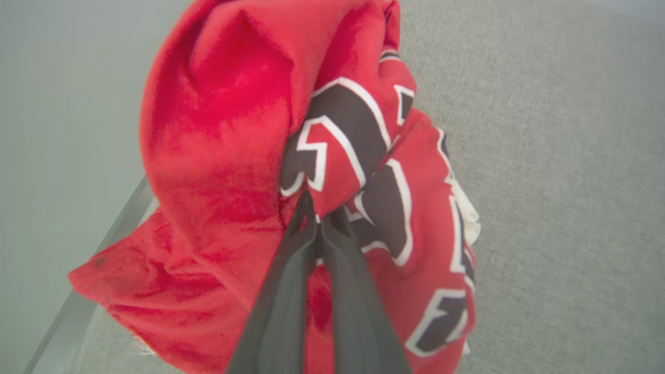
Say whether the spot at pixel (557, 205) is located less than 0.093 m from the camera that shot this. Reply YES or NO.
NO

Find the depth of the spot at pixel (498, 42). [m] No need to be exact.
0.20 m

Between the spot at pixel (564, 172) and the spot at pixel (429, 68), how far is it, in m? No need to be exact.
0.12 m

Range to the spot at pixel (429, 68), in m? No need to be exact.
0.20 m

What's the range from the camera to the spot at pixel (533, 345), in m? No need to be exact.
0.13 m

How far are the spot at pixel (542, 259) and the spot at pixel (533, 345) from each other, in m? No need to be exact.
0.05 m

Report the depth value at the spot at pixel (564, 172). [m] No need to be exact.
0.16 m

